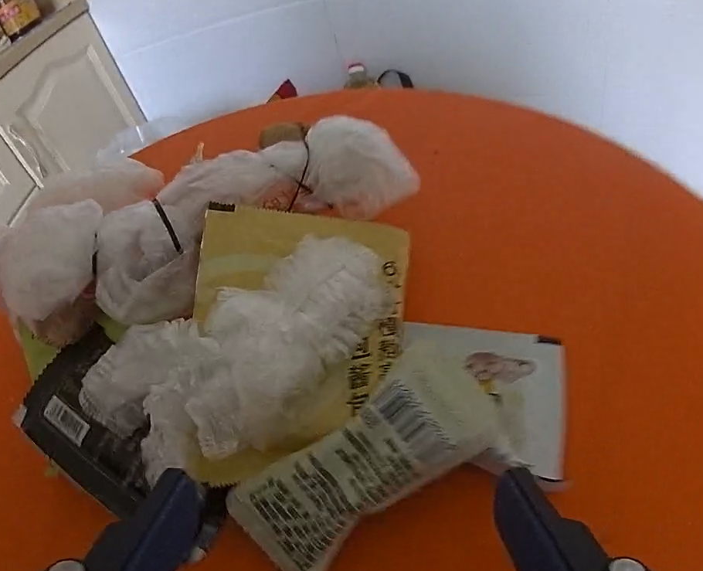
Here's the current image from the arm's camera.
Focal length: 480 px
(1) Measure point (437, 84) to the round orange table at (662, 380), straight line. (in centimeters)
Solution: Approximately 102 centimetres
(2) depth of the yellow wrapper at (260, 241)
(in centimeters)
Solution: Approximately 17 centimetres
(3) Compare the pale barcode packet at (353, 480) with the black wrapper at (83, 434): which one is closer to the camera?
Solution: The pale barcode packet
